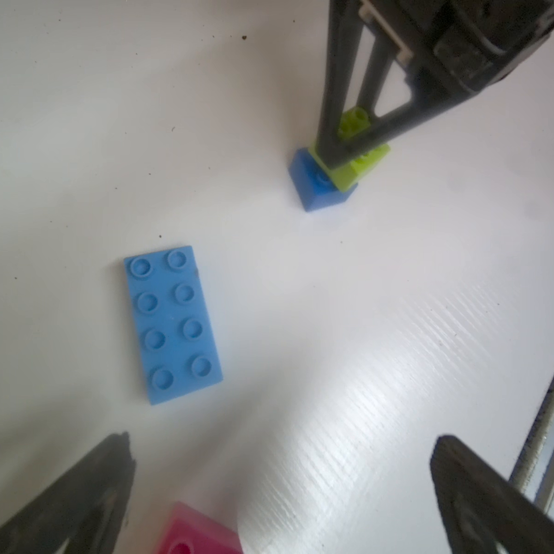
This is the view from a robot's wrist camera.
depth of the blue brick at (174,335)
I need it in centimetres. Answer: 13.8
how much do we translate the arm in the plane normal to the approach direction to target the blue brick at (174,335)
I need it in centimetres. Answer: left 4.8, then up 0.3
